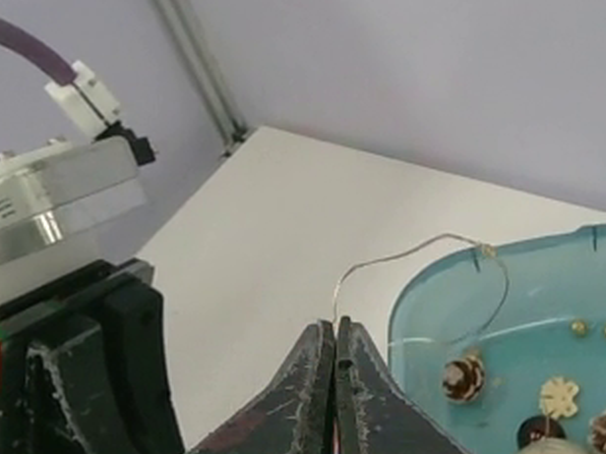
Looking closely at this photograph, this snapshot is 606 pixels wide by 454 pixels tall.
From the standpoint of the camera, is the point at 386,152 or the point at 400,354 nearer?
the point at 400,354

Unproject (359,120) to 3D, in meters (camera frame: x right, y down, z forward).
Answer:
(0.066, -0.123, 0.898)

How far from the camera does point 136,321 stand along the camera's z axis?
0.275m

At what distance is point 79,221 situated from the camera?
238 millimetres

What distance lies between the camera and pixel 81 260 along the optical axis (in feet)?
0.903

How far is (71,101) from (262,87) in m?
0.734

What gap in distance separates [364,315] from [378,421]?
0.655 meters

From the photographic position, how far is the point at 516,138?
75.4cm

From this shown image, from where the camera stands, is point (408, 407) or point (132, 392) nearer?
point (408, 407)

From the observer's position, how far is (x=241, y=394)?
0.726 meters

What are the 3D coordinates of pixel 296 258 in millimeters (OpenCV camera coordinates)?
(-6, 34, 831)

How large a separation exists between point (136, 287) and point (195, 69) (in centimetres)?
74.8

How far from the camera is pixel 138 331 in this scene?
0.276m

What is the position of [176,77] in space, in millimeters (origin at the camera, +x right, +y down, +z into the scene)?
(-159, -189, 992)

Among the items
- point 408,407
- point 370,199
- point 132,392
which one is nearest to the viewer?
point 408,407

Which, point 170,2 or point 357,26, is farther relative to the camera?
point 170,2

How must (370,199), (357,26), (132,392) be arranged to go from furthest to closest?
(370,199)
(357,26)
(132,392)

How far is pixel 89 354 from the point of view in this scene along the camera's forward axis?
25.9 centimetres

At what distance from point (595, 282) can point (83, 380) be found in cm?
49.0

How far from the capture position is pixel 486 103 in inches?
29.39

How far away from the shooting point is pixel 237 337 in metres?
0.778

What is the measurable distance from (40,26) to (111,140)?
668mm

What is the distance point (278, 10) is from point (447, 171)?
10.11 inches
